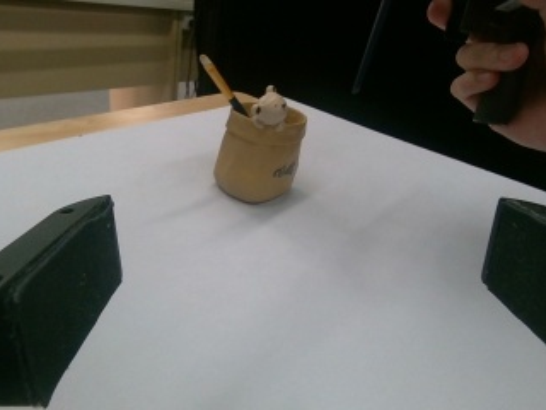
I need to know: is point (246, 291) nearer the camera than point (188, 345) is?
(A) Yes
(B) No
B
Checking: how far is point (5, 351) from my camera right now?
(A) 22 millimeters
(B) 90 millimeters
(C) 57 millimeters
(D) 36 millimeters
C
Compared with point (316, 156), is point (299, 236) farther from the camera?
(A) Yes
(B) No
B
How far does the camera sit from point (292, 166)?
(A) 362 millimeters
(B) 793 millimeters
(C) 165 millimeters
A
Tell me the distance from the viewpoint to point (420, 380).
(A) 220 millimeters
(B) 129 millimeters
A
